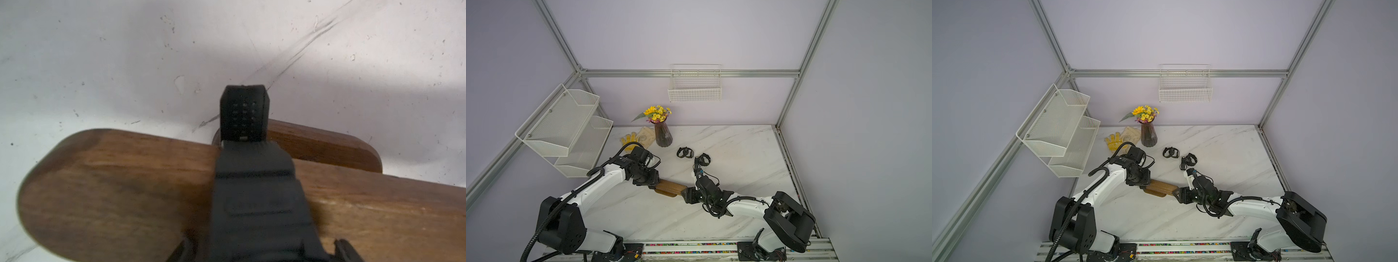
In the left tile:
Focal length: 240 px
The camera depth at the black sport watch at column 256, row 203 is 2.9 inches.
In its own frame, the gripper should go toward the black sport watch at column 256, row 203 by 0.1 inches left and 1.3 inches up.
